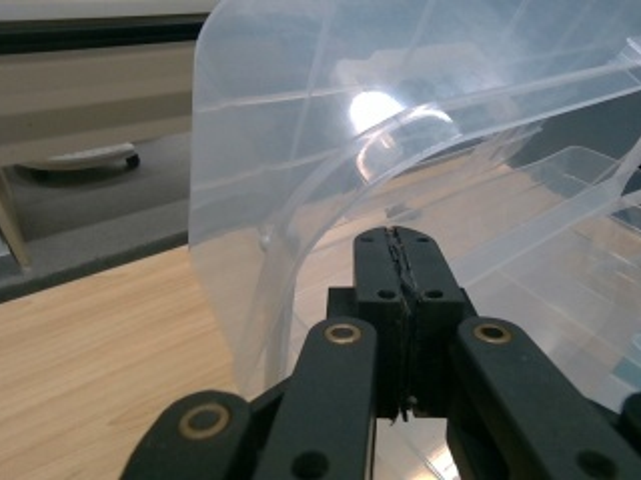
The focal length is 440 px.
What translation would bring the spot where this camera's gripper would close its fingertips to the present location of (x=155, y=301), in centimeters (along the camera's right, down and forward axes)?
(-17.7, 5.2, 32.2)

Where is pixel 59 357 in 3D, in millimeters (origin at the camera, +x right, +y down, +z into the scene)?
(-220, 99, 378)

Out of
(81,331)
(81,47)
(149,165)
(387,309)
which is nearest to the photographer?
(387,309)

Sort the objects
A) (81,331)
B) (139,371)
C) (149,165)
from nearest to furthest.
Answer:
(139,371)
(81,331)
(149,165)

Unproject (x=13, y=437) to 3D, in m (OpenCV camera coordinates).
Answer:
(-0.219, 0.141, 0.322)

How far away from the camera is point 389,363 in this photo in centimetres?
8.2

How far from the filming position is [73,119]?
124.4cm

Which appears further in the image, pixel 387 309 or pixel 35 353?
pixel 35 353

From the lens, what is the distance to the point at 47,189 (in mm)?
1707

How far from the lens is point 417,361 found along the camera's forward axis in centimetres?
8.2

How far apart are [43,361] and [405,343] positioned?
0.390 meters

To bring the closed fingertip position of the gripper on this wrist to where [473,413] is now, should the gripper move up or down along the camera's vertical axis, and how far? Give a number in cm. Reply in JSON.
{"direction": "down", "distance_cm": 2.1}

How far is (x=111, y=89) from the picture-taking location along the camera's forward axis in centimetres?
126.2

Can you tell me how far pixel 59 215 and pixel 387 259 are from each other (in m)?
1.748

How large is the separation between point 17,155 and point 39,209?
446mm

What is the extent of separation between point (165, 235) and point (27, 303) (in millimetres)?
1115

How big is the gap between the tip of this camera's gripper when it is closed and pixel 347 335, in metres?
0.040

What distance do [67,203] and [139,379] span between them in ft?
4.972

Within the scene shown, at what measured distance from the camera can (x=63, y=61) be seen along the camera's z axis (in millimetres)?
1164

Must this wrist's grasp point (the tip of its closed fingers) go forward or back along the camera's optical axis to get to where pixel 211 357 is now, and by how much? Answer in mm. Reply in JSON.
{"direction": "forward", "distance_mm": 269}

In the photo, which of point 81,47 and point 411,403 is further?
point 81,47

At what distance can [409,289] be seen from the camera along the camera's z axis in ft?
0.290

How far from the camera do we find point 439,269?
9.2 cm

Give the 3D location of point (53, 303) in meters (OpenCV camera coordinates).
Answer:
(-0.253, 0.060, 0.426)

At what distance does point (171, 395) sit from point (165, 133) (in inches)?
47.97

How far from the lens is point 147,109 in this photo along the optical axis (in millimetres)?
1345

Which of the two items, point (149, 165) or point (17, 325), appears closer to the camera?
point (17, 325)
